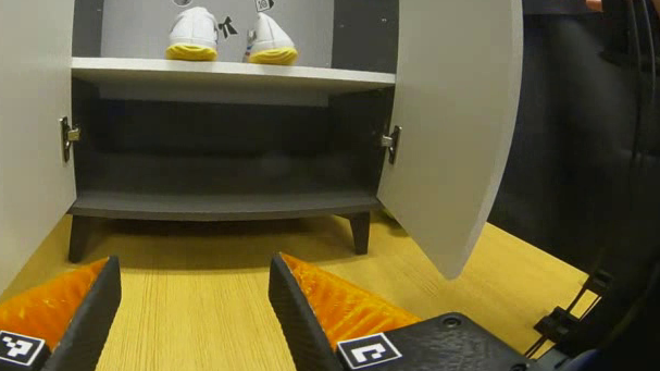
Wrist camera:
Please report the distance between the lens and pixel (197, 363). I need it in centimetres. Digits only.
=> 33.6
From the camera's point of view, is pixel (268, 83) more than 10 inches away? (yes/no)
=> yes
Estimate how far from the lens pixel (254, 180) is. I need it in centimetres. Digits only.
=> 57.8
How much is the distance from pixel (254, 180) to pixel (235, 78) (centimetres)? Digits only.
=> 19.6
